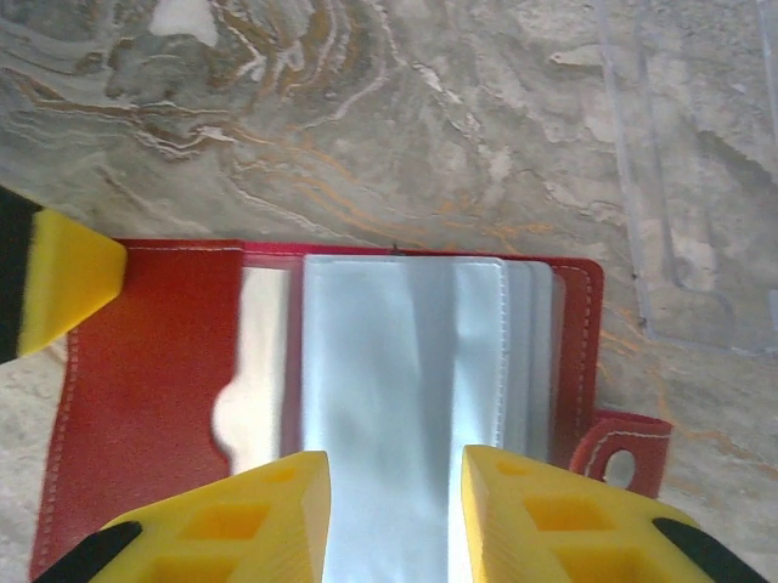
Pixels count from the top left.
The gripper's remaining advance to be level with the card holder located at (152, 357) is 5.0 cm.
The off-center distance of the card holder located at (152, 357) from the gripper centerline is 7.2 cm to the left.
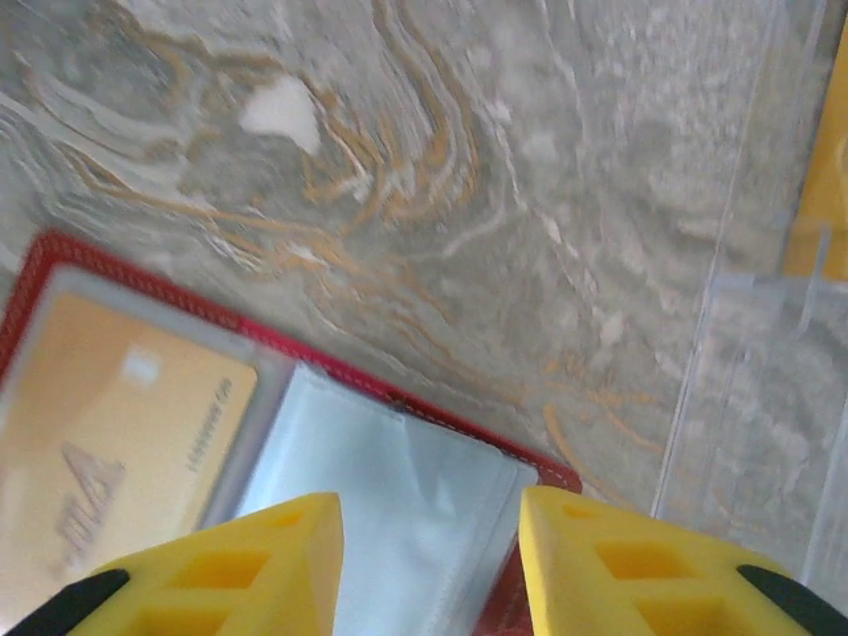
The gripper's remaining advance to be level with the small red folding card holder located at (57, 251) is 6.2 cm.
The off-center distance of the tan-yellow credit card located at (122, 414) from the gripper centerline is 8.2 cm to the left.
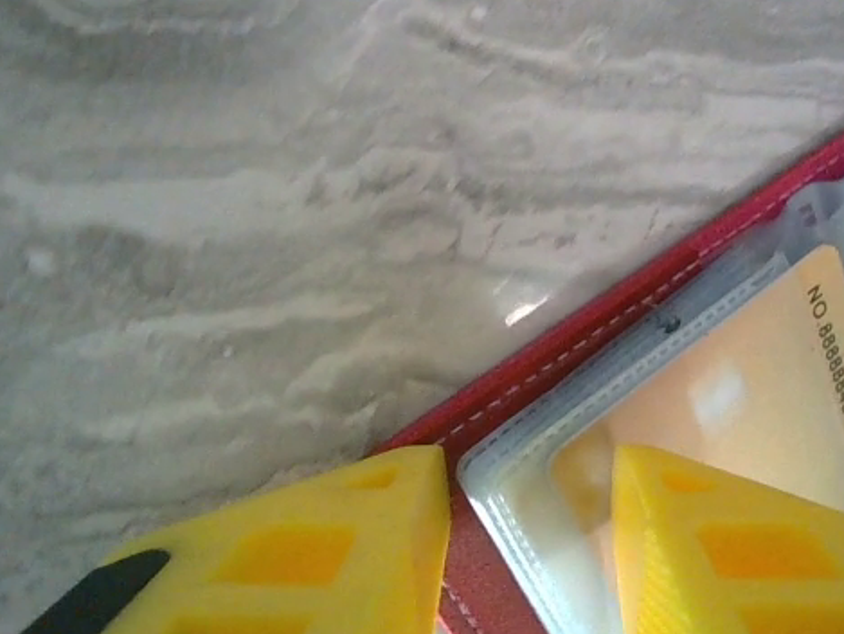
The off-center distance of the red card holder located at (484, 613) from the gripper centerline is 0.6 cm to the left.
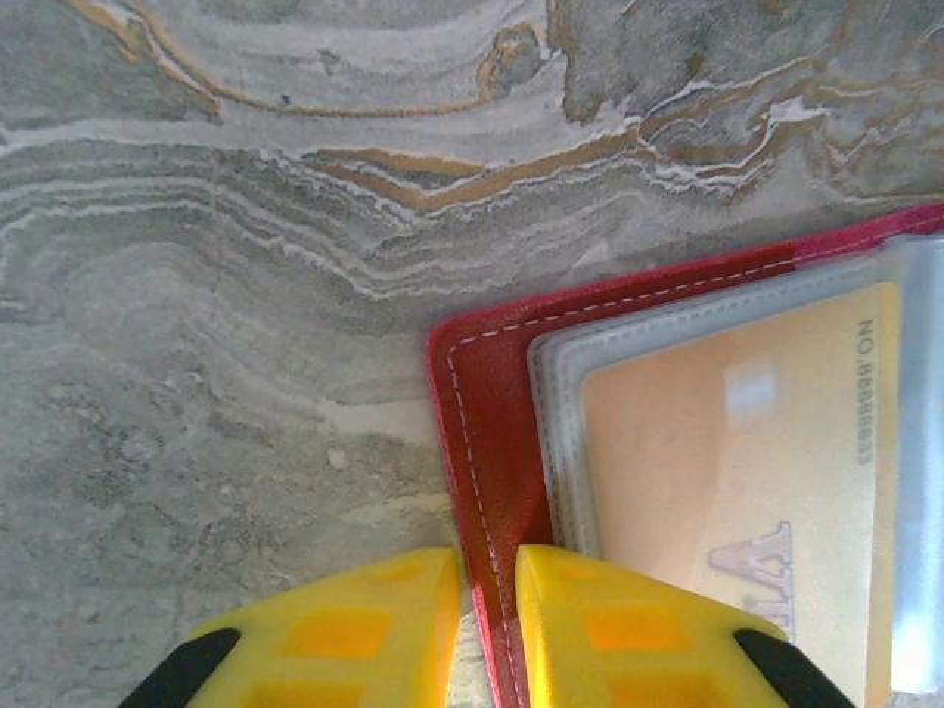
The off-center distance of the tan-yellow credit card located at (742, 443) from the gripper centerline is 4.0 cm to the right.
